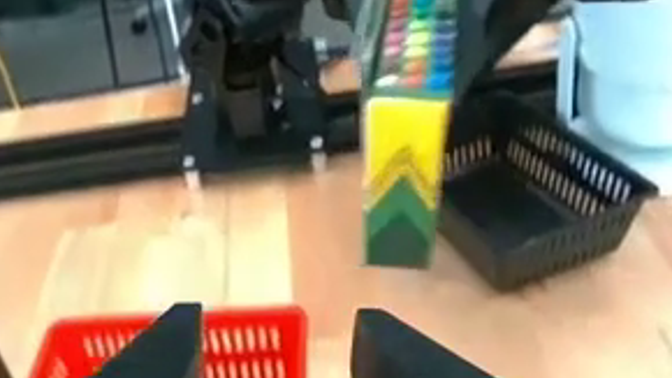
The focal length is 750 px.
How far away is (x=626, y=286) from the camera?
1.600 feet

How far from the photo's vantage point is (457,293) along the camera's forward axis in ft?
1.620

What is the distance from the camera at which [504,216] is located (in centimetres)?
54.8

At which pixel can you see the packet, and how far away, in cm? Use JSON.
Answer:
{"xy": [404, 131], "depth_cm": 27.3}

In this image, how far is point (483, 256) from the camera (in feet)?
1.584

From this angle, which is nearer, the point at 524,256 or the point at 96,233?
the point at 524,256

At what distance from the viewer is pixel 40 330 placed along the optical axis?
493mm

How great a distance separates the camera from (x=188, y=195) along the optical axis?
60.5cm

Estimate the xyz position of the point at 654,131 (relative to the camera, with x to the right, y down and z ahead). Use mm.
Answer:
(205, -38, 537)

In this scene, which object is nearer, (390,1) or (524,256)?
(390,1)

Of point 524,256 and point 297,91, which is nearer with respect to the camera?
point 524,256

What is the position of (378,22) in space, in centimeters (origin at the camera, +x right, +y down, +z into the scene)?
(1.5, -6.3, 29.2)

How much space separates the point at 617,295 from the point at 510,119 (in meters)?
0.159

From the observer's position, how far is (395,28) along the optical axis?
29.0 cm

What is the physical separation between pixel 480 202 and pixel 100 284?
28.0cm

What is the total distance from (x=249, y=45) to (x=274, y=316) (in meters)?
0.246

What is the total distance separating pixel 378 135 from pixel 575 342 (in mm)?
240

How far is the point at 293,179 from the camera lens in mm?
610
